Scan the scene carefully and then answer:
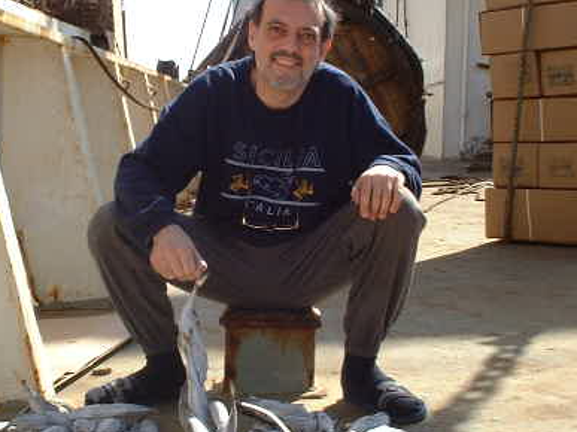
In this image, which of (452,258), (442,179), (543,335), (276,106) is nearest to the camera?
(276,106)

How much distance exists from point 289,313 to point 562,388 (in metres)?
0.85

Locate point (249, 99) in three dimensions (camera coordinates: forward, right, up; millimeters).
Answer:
(2562, -110, 333)

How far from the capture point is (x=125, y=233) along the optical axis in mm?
2414

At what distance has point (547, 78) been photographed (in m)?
5.37

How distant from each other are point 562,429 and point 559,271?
2.48 meters

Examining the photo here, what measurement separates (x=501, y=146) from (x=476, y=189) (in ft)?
13.1

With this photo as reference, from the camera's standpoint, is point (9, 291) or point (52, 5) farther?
point (52, 5)

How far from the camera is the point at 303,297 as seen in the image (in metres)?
2.62

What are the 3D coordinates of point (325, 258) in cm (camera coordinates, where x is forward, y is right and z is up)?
(253, 10, -12)

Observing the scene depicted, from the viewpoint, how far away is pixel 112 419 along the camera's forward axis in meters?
2.24

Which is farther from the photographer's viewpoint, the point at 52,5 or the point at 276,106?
the point at 52,5

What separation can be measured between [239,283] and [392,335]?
41.5 inches

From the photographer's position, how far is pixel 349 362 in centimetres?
257

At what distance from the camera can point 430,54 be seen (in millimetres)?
16308

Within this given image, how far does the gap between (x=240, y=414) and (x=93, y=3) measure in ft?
25.1

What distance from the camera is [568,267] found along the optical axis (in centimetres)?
483

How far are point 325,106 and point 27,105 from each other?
205cm

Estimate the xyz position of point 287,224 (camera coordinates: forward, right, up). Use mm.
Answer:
(2572, -4, -23)

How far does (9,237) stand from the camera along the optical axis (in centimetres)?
261

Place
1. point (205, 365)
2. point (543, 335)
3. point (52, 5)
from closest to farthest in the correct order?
point (205, 365) < point (543, 335) < point (52, 5)

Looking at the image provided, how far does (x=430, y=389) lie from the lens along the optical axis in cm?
276

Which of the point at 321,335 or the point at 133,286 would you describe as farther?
the point at 321,335
